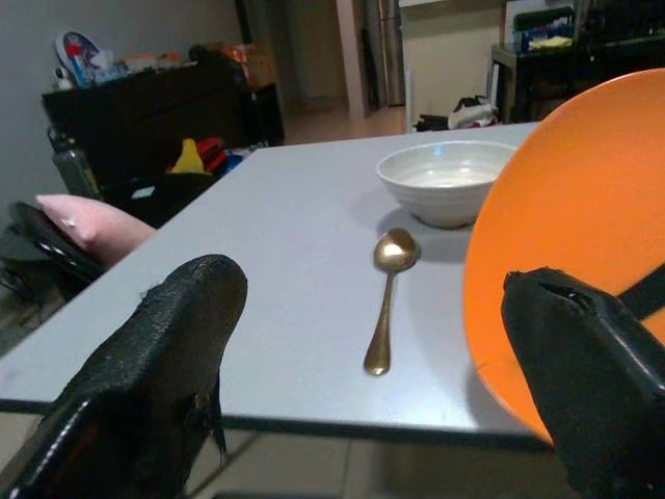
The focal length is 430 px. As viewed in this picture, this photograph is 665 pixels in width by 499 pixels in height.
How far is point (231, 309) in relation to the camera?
94 millimetres

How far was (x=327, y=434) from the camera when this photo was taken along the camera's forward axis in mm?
259

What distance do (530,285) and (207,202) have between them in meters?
0.63

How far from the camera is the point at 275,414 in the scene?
272mm

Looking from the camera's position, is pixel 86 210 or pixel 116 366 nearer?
pixel 116 366

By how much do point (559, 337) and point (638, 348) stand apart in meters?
0.01

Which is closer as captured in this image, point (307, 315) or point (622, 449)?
point (622, 449)

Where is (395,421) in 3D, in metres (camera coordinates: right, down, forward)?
(0.034, 0.100, 0.252)

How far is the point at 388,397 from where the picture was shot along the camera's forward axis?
27.0 cm

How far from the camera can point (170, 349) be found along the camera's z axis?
0.07m

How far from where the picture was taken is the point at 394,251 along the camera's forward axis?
0.40 meters

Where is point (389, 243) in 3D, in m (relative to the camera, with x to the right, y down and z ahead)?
(0.049, -0.008, 0.405)

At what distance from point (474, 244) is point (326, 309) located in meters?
0.15

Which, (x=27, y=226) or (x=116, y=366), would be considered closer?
(x=116, y=366)

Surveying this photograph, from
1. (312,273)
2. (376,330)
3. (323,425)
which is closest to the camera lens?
(323,425)

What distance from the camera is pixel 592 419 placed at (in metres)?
0.07

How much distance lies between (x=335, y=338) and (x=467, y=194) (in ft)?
0.60

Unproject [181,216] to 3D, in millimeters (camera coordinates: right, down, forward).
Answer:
(-231, -52, 627)

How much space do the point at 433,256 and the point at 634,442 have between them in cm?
34.6

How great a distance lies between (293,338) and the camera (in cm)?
33.5

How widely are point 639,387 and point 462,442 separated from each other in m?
0.20

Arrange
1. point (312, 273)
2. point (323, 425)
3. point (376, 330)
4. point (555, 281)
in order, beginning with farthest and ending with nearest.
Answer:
point (312, 273), point (376, 330), point (323, 425), point (555, 281)

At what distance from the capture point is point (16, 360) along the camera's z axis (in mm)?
369
